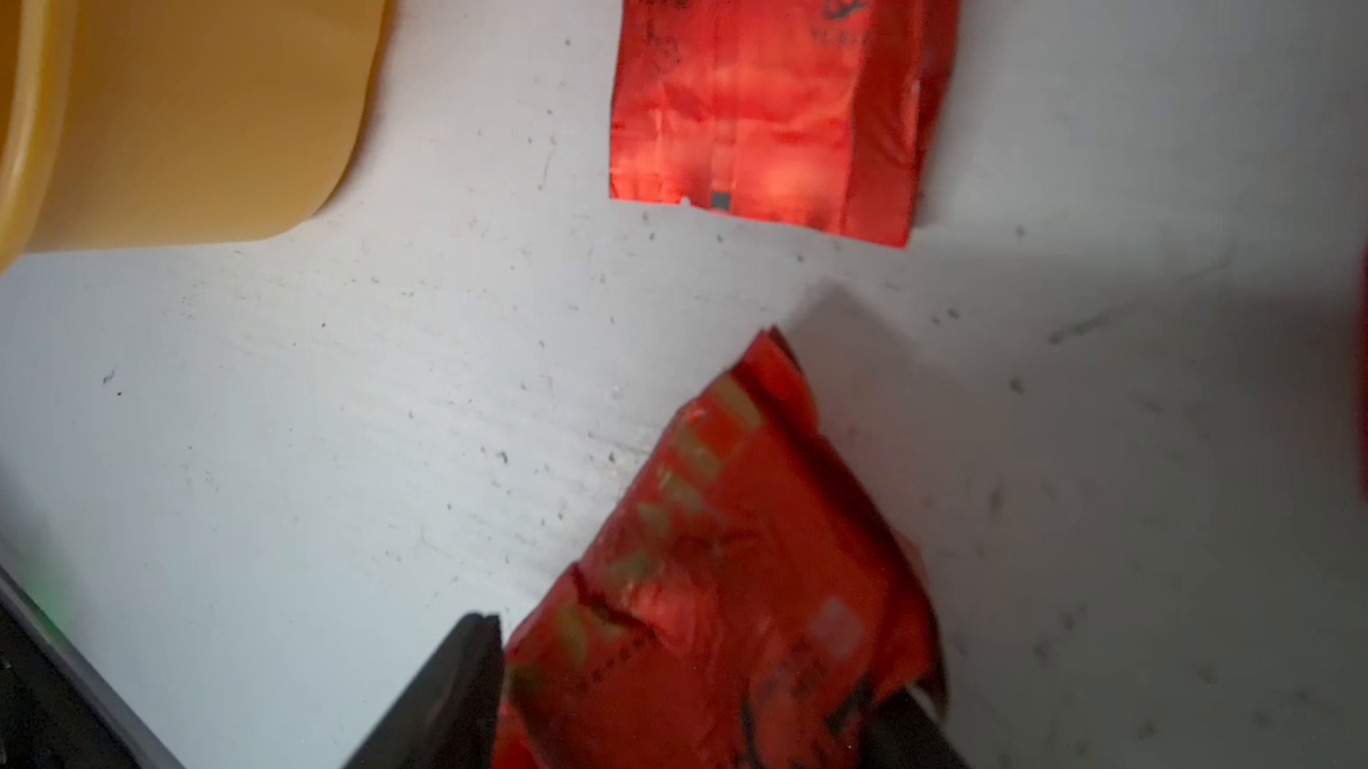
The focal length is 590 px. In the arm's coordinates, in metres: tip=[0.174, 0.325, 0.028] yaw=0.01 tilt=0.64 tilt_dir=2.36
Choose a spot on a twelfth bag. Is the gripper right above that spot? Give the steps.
Twelfth bag: pixel (724, 585)
Spot straight below the gripper: (651, 643)
Offset right in the image ~ 0.016 m
Offset up in the image ~ 0.017 m
Image right, in the arm's axes = (cos(yaw), sin(yaw)) = (cos(0.01), sin(0.01)) = (1.000, 0.010)
Image up, in the arm's axes = (-sin(yaw), cos(yaw)) = (-0.010, 1.000)
Move = offset right * image right + offset up * image up = 0.016 * (1.000, 0.010) + 0.017 * (-0.010, 1.000) = (0.016, 0.017) m
Target = tip + move = (0.174, 0.325) + (0.016, 0.017) = (0.190, 0.342) m
Distance to move = sqrt(0.016**2 + 0.017**2) = 0.023 m
Lined up (within 0.02 m)? 0.023 >= 0.02, so no
